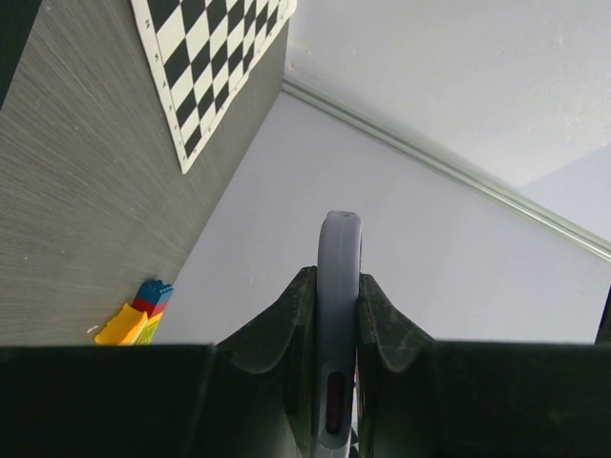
Question: Could you estimate how far the point at (x=376, y=208) is from the camera (centimetres)?
Answer: The point at (x=376, y=208) sits about 91.4cm away.

Question: the depth at the point at (x=313, y=278) (centimetres)?
Answer: 13.1cm from the camera.

Question: How much is the distance from the point at (x=486, y=149) to the point at (x=379, y=132) (centimetres)?
Answer: Somewhere around 23.7cm.

Question: Distance of the point at (x=486, y=149) from the lens (centimetres)?
Answer: 82.4cm from the camera.

Question: From where this photo was taken, how far away is the point at (x=379, y=132) (centimetres)?
Answer: Somewhere near 92.9cm.

Question: Which object, the point at (x=121, y=233) or the point at (x=227, y=179), has more distance to the camera?
Answer: That's the point at (x=227, y=179).

Question: How far back from the lens is the point at (x=306, y=359) (centimetres)?
Answer: Roughly 9.4cm from the viewpoint.

